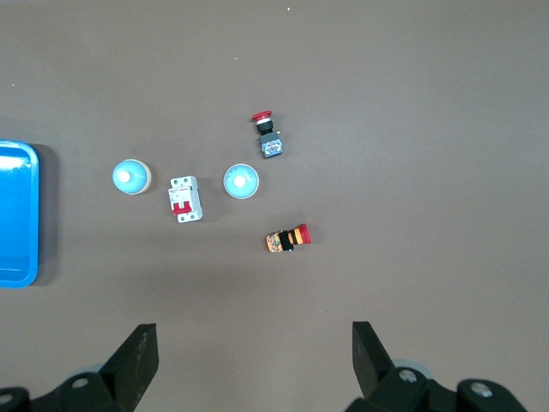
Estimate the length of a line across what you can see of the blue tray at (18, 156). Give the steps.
Actual span ≈ 25.8 cm
Opposite edges: (19, 142), (19, 287)
Span in the image = 287 − 142 = 145 px
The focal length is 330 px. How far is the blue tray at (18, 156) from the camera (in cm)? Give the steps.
Distance from the camera = focal length × actual span / span in the image = 330 × 25.8 / 145 = 58.7 cm
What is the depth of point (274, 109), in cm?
60.5
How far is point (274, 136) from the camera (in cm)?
58.0
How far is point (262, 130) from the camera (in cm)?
58.4
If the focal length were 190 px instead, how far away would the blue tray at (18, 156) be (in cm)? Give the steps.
Distance from the camera = focal length × actual span / span in the image = 190 × 25.8 / 145 = 33.8 cm
